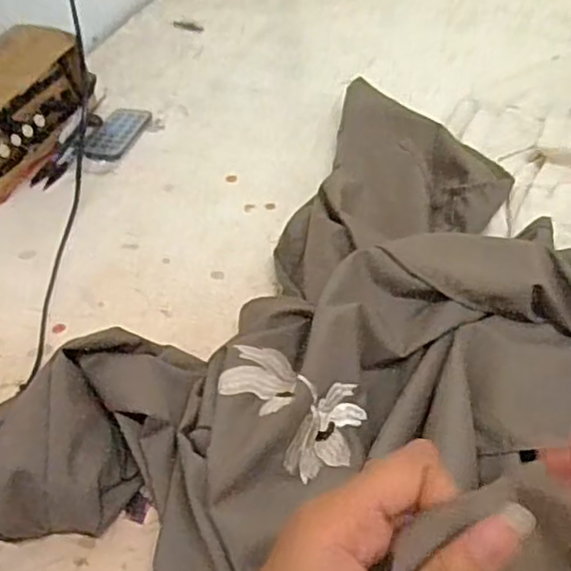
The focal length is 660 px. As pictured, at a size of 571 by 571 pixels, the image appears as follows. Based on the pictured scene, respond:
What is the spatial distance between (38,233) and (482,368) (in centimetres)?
39.3

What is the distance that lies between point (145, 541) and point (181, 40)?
638 millimetres

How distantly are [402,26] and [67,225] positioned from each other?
0.497 meters

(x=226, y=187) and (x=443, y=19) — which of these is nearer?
(x=226, y=187)

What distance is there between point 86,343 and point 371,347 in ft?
0.575

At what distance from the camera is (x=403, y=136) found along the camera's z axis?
611mm

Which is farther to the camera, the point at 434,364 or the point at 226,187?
the point at 226,187

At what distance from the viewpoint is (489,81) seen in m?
0.745

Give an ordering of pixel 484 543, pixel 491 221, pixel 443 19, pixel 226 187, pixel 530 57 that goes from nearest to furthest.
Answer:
pixel 484 543 < pixel 491 221 < pixel 226 187 < pixel 530 57 < pixel 443 19

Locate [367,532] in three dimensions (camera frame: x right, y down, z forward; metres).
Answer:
(0.027, 0.082, 0.210)

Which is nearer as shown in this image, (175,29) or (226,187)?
(226,187)

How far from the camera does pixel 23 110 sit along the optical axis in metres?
0.667

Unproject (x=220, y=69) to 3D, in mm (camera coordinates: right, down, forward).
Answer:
(-70, -240, 789)

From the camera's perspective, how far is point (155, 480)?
38.4cm

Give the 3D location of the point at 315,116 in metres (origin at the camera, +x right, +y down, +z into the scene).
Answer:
(0.034, -0.172, 0.704)

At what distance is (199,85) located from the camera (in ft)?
2.510

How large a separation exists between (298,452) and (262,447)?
24mm

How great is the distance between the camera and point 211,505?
0.335 meters

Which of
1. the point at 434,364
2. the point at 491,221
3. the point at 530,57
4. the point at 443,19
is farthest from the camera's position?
the point at 443,19

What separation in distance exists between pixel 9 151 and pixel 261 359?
37.3 centimetres

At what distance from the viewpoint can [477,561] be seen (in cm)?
19.7

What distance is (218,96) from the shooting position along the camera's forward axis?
29.48 inches

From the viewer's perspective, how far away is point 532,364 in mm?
401
